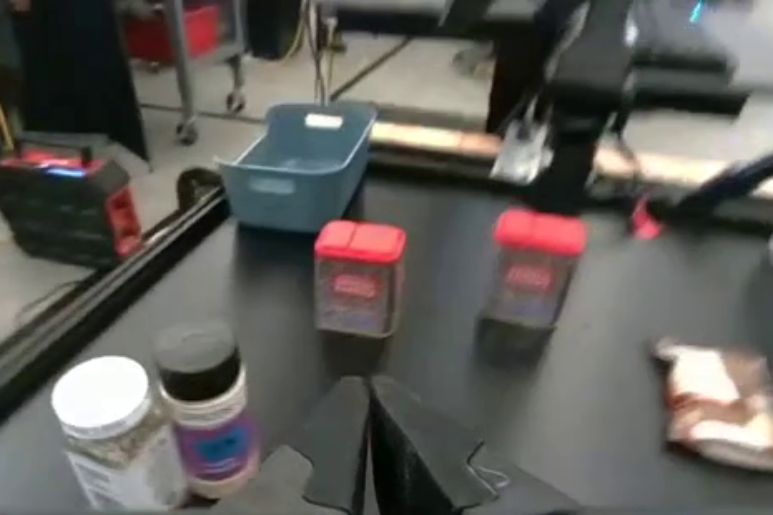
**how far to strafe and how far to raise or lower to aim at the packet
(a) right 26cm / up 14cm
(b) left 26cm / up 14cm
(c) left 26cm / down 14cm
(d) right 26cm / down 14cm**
d

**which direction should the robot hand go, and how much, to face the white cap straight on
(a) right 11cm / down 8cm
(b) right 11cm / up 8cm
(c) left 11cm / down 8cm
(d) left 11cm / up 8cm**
c

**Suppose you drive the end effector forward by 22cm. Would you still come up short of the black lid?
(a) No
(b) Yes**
a

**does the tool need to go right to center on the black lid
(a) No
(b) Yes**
a

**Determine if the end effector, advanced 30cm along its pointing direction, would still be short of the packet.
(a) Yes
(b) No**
b

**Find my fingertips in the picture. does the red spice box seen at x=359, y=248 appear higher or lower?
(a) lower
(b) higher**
b

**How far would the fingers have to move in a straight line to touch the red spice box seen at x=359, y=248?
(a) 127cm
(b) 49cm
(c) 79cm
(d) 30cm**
d

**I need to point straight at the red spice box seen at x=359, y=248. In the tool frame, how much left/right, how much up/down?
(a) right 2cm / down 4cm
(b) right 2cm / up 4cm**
a

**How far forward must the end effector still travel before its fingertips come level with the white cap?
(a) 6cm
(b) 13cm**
b

